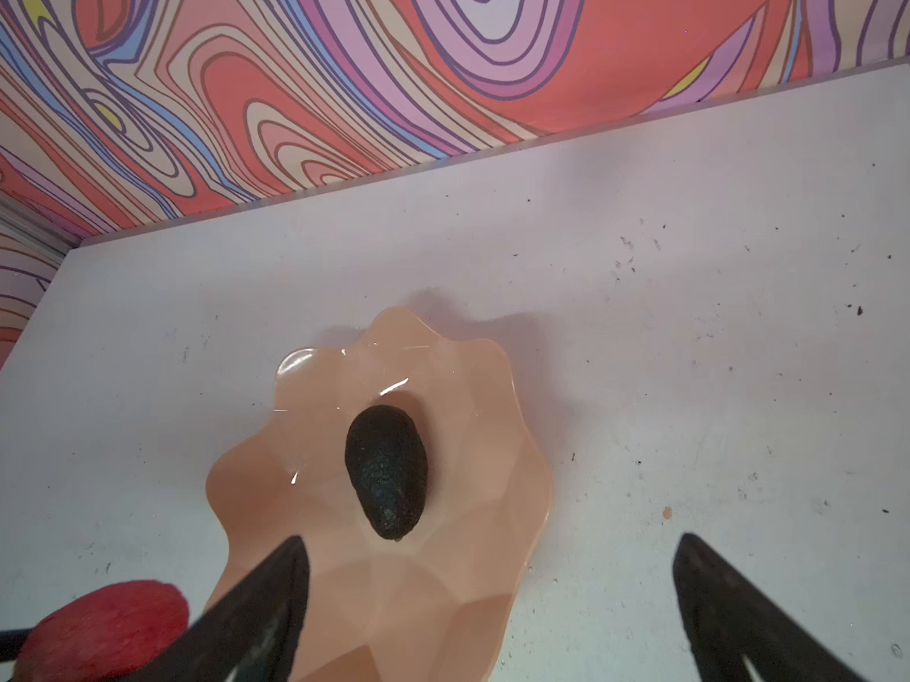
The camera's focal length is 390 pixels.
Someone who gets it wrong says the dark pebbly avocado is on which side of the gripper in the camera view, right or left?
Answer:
Right
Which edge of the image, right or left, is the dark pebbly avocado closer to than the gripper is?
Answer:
Left
